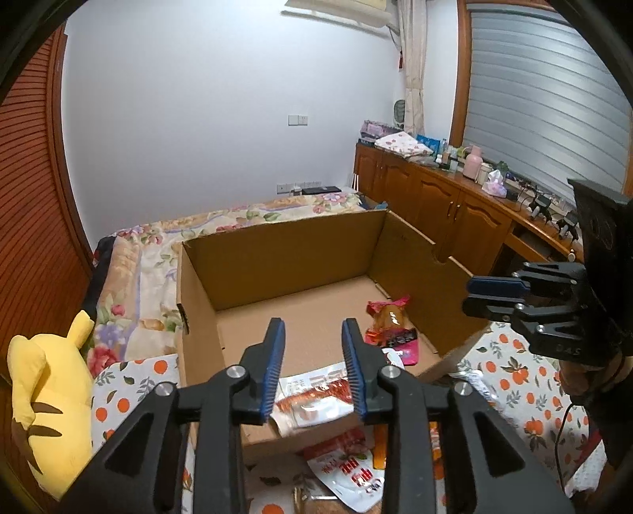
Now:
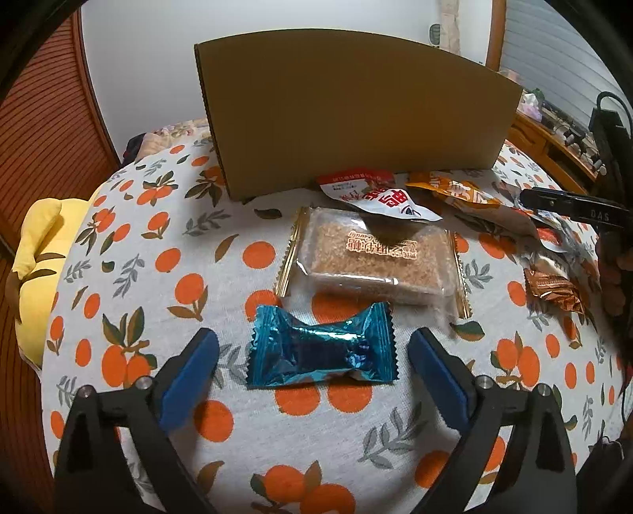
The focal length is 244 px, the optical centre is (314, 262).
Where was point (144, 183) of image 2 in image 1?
hidden
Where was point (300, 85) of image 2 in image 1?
[291, 444]
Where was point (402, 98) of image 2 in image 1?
hidden
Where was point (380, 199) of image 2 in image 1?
[352, 476]
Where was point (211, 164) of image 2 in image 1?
hidden
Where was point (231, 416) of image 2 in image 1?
out of view
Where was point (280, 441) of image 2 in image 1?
out of view
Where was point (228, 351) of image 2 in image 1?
out of view
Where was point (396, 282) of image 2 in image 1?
out of view
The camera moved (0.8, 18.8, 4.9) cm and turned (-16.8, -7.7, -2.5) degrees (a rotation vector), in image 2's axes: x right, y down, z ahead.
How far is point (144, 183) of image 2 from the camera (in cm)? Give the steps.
Match in image 1: hidden, so can't triangulate
Depth ≈ 20.6 cm
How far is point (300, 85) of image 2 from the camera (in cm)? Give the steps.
Match in image 1: (291, 444)
Lens distortion: too large to triangulate
Depth ≈ 11.8 cm
